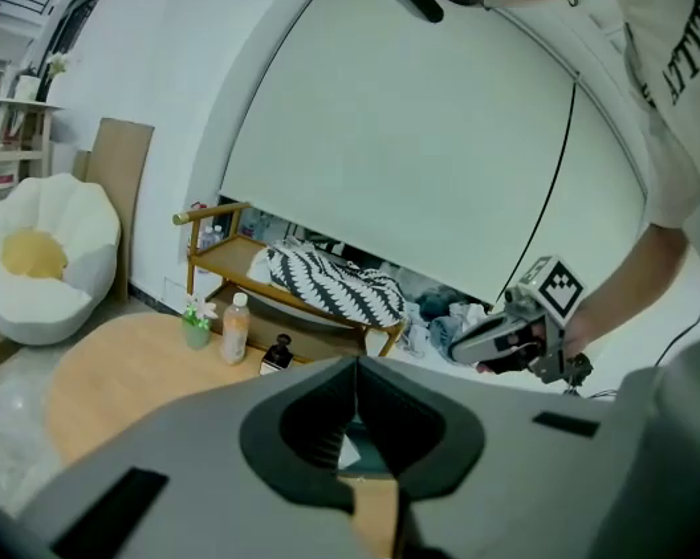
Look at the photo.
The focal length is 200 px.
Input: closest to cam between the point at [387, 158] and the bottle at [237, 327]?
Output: the bottle at [237, 327]
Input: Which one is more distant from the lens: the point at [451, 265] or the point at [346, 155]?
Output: the point at [451, 265]
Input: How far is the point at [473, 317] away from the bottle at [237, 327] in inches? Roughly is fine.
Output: 49 inches
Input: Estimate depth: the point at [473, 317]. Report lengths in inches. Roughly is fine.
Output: 44 inches
